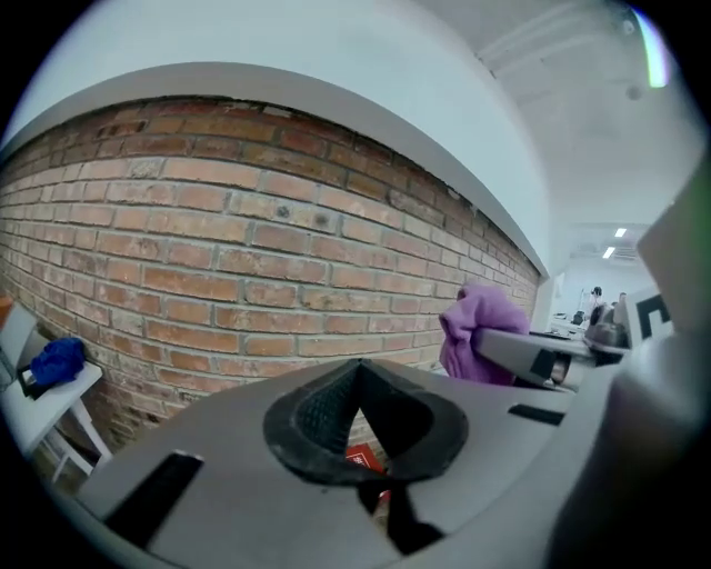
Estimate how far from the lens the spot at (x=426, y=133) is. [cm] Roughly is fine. Roughly 27 centimetres from the viewpoint.
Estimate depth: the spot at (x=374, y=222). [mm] Estimated at 405 millimetres.
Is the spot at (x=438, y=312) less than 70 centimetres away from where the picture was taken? Yes.
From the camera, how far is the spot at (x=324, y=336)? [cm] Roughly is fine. 39 centimetres or so.
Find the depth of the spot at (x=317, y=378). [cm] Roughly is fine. Approximately 8 centimetres.
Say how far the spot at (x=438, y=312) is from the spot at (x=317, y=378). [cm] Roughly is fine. I get 57 centimetres.
